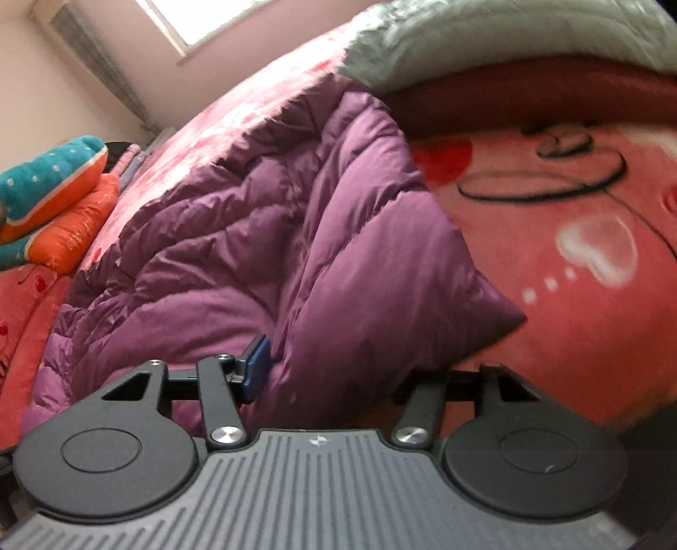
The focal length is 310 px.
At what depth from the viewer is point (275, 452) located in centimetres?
5.7

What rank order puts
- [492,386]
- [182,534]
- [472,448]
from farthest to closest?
[492,386], [472,448], [182,534]

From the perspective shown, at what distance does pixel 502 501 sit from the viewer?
39 mm

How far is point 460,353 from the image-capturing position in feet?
0.357

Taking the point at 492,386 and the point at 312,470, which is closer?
the point at 312,470

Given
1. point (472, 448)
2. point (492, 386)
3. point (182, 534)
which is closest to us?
point (182, 534)

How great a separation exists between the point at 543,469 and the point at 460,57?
32.4 centimetres

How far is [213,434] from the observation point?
6.1cm

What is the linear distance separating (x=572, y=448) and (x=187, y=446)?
0.266 ft

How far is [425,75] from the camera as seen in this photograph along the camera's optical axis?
0.262 metres

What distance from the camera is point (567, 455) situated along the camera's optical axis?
4.5 cm

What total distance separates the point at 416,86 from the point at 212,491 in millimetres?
363

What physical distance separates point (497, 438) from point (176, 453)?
0.217 ft

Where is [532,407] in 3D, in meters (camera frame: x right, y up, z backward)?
(0.049, -0.029, -0.064)

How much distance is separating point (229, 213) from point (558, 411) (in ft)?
0.947

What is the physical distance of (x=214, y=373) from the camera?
91mm

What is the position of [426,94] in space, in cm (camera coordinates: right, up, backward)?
(9.4, 20.8, -28.0)

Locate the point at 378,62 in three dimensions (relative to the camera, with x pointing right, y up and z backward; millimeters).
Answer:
(43, 243, -272)

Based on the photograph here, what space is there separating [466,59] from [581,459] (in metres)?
0.323

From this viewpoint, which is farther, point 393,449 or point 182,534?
point 393,449

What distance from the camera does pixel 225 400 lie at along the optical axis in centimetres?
7.6

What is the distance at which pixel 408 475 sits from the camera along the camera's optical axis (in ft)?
0.165

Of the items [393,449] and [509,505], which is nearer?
[509,505]
